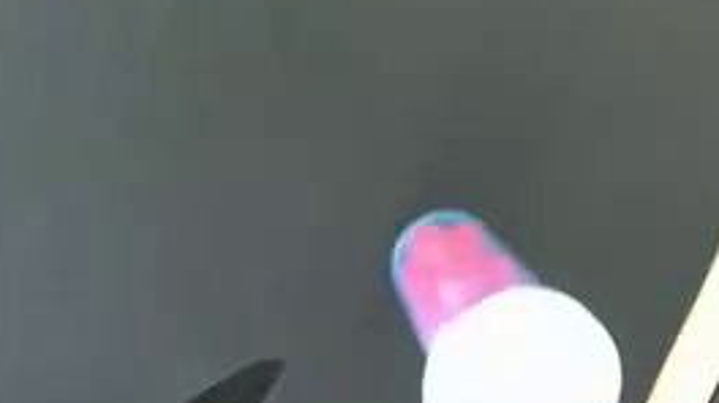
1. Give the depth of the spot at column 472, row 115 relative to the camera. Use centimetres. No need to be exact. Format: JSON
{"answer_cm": 17}
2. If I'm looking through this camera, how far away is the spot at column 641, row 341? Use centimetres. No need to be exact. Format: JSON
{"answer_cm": 19}
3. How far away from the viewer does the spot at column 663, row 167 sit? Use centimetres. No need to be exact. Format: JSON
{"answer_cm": 18}
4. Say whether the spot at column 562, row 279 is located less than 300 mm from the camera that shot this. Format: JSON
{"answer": true}
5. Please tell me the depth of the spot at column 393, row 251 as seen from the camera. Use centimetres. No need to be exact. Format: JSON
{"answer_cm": 18}
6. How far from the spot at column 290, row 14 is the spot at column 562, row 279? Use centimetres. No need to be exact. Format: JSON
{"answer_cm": 8}
